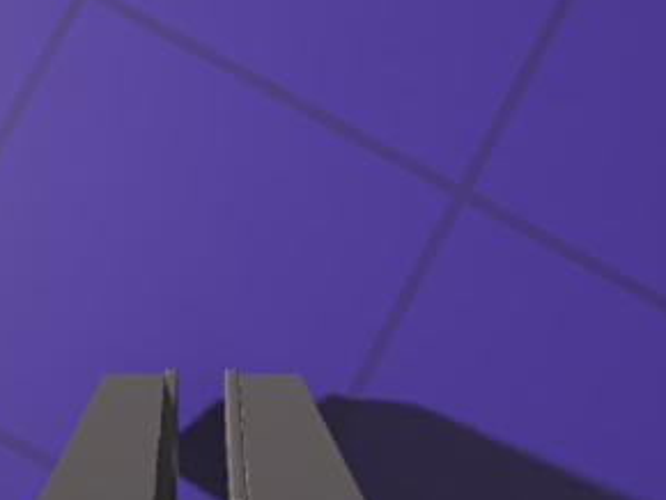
Range to the point at x=272, y=297? Tell me briefly. -> The point at x=272, y=297 sits 90 millimeters from the camera.
Find the depth of the point at x=359, y=267. Answer in a sentence. -> From the viewpoint of this photo, the point at x=359, y=267 is 91 millimeters away.
Estimate the distance between the camera and the point at x=315, y=63. Answer in a sentence. -> Looking through the camera, the point at x=315, y=63 is about 90 millimeters away.
Tell me the distance from the viewpoint to the point at x=448, y=72. Answer in a sentence. -> The range from the camera to the point at x=448, y=72 is 92 millimeters.
Camera-to-point at x=132, y=186 range? Answer in a sentence. -> The estimated depth of the point at x=132, y=186 from the camera is 88 millimeters.
Looking at this photo, what's the depth of the point at x=400, y=152? Tell me briefly. -> The point at x=400, y=152 sits 92 millimeters from the camera.
Let me know the depth of the point at x=602, y=271. Answer in a sentence. -> Seen from the camera, the point at x=602, y=271 lies at a depth of 95 millimeters.
